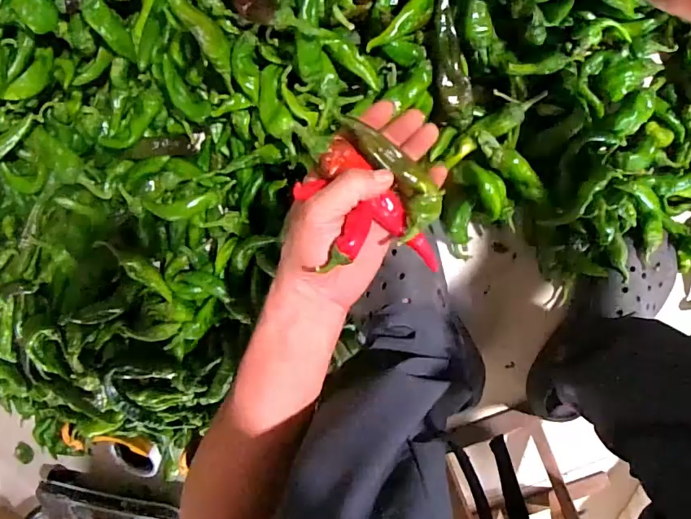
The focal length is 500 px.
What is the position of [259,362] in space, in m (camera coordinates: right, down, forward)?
(-0.064, 0.071, 0.351)

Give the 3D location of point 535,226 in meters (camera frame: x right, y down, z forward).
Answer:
(0.185, -0.033, 0.463)

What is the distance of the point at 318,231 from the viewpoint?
1.133ft

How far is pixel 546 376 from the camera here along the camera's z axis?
0.522m

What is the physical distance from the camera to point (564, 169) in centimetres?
41.8

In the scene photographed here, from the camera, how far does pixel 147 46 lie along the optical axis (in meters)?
0.398

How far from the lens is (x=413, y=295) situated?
489 millimetres

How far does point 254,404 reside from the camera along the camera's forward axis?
344 millimetres

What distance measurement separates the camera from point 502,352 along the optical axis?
1.889 feet

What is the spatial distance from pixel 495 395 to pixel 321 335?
0.334m

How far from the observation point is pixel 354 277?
380 millimetres

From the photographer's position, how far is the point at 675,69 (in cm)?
39.4

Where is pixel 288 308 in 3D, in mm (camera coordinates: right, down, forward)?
(-42, 35, 358)
